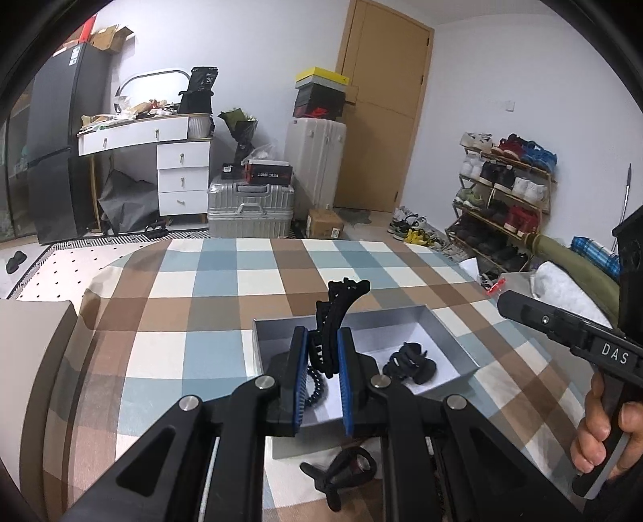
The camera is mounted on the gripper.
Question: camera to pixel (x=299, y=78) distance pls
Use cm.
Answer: Around 134.9 centimeters.

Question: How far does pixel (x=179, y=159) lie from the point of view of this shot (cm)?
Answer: Close to 116.0 centimeters.

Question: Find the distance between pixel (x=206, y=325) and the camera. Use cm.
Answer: It's about 25.4 centimeters away.

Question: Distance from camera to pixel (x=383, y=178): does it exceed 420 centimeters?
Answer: No.

